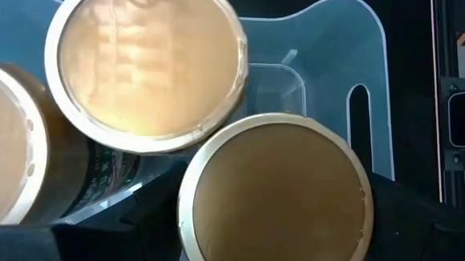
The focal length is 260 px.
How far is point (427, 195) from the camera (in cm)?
21.1
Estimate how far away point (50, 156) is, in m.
0.07
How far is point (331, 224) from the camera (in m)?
0.08
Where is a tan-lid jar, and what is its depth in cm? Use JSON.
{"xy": [276, 192], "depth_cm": 7.5}
